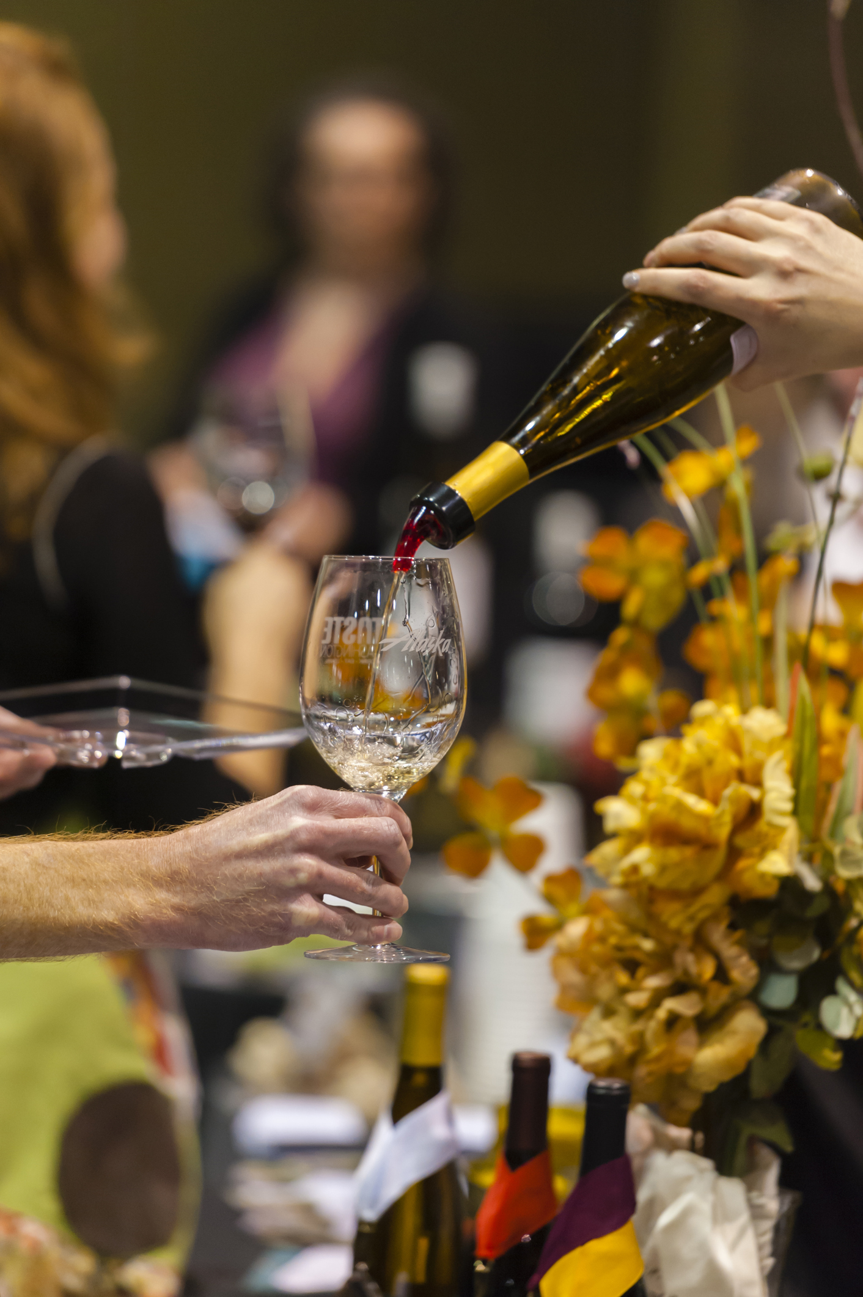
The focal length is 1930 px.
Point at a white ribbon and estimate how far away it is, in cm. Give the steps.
Position in the image: (404, 1154)
Edges: (357, 1214), (450, 1104)
Span in the image = √((450 - 357)² + (1214 - 1104)²) = 144 px
Physical span ≈ 8.0 cm
Depth = focal length · physical span / span in the image = 1930 · 8.0 / 144 = 107.2 cm
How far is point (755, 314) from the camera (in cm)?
94.3
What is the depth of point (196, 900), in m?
0.856
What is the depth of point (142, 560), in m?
1.520
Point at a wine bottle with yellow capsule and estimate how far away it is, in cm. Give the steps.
Position in the image: (610, 388)
Edges: (400, 555), (848, 197)
Span in the image = √((848 - 400)² + (555 - 197)²) = 573 px
Physical span ≈ 28.9 cm
Depth = focal length · physical span / span in the image = 1930 · 28.9 / 573 = 97.3 cm
